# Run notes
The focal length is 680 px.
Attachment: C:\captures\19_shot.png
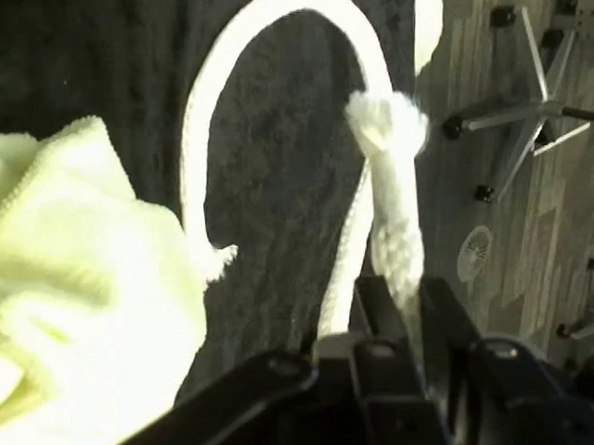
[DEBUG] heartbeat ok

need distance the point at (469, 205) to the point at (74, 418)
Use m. 2.153
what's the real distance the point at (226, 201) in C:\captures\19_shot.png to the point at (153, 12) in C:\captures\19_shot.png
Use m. 0.109
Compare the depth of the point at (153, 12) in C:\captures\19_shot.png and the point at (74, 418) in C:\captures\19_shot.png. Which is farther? point at (153, 12) in C:\captures\19_shot.png
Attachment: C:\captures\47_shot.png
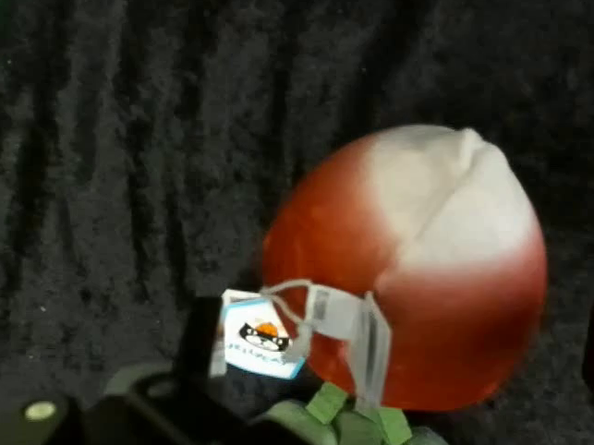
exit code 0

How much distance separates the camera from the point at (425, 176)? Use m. 0.169
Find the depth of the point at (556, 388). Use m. 0.257
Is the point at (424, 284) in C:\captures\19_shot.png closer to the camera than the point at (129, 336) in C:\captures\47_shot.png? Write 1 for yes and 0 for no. 1
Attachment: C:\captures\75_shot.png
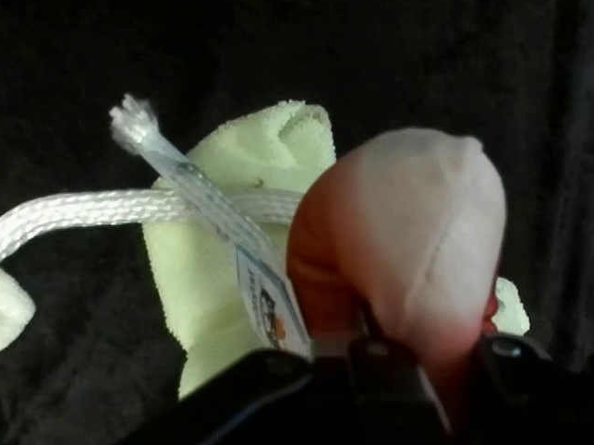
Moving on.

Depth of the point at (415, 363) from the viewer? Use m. 0.124
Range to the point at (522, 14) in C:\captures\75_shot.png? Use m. 0.294
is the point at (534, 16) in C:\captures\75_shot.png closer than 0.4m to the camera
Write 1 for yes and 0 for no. 1
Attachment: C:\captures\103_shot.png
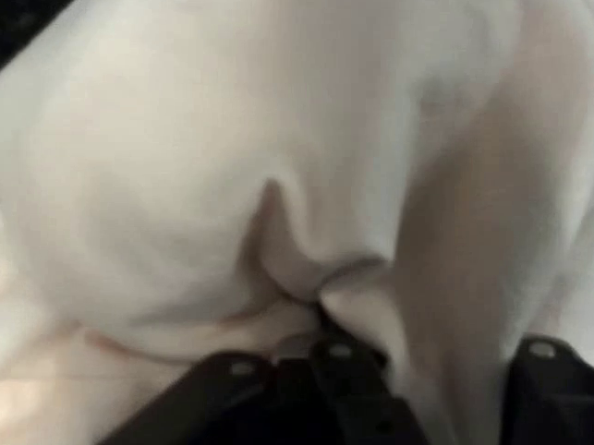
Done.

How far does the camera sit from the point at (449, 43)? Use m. 0.133
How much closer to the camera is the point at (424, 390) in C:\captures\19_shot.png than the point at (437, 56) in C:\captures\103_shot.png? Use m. 0.021
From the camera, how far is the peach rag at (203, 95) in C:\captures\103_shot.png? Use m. 0.131
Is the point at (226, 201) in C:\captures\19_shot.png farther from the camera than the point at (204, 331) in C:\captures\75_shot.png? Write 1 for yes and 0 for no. 1
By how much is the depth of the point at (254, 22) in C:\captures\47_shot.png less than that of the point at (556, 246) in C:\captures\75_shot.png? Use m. 0.089
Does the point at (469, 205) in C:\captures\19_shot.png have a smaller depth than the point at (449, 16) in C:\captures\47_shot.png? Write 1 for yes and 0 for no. 0
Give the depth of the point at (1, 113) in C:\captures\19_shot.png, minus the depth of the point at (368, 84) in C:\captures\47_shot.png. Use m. 0.044
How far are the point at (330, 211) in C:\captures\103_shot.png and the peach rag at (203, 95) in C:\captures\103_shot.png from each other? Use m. 0.034
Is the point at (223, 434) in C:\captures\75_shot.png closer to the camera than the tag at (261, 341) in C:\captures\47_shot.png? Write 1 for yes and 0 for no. 1
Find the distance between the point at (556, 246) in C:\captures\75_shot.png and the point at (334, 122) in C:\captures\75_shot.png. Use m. 0.113
